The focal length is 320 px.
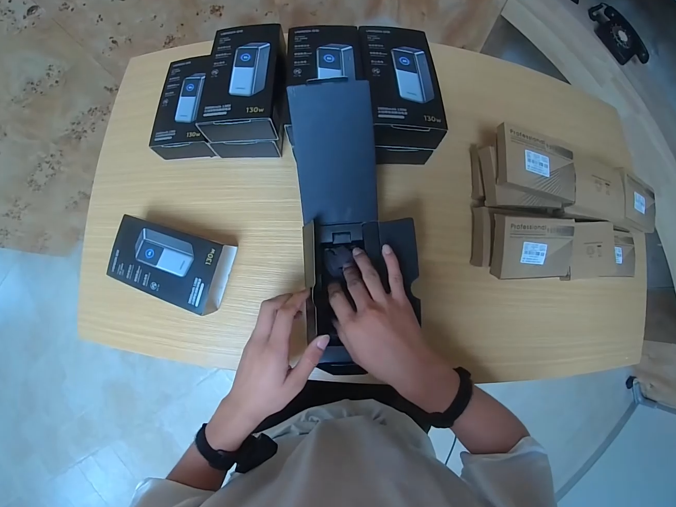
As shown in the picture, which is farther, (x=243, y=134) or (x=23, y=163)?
(x=23, y=163)

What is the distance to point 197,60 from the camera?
43.9 centimetres

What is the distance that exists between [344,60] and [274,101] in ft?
0.368

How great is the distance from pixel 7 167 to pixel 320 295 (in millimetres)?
1086

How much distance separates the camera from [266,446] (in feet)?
1.145

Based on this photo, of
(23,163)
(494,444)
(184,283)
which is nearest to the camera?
(494,444)

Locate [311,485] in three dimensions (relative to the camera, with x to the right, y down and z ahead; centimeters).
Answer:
(-1.9, 25.4, 28.3)

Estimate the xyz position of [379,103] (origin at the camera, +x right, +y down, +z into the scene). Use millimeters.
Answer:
(56, -184, 360)

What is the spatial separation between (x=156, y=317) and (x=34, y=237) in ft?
3.504

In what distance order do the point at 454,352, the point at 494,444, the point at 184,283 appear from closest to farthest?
the point at 494,444 → the point at 184,283 → the point at 454,352

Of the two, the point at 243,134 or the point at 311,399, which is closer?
the point at 243,134

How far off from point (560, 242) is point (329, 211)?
346 millimetres

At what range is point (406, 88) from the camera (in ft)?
1.201

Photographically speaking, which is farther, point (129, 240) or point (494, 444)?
point (129, 240)

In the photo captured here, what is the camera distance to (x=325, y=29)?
37.8 centimetres

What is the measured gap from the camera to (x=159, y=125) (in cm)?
42.1

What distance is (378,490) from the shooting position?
0.890 feet

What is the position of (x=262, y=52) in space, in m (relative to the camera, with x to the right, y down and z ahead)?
(-0.092, -0.282, 0.371)

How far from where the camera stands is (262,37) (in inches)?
14.65

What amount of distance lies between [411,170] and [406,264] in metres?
0.186

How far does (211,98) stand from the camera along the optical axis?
1.189ft

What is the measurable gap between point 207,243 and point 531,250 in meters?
0.453

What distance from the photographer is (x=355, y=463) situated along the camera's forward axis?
12.59 inches
